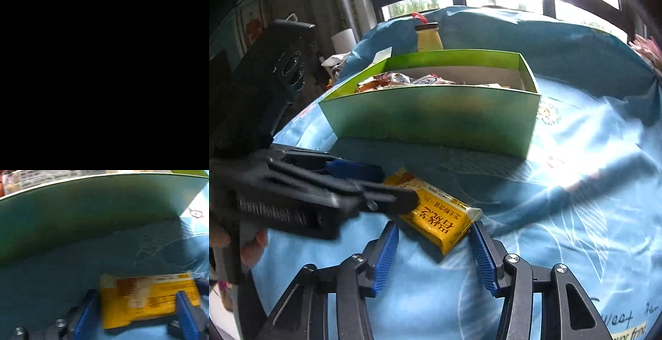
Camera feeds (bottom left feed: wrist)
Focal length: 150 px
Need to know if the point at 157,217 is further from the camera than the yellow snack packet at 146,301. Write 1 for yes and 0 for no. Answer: 1
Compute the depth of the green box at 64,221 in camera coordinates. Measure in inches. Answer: 4.2 inches
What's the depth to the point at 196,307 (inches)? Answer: 3.3 inches
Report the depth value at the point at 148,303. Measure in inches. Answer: 4.6 inches
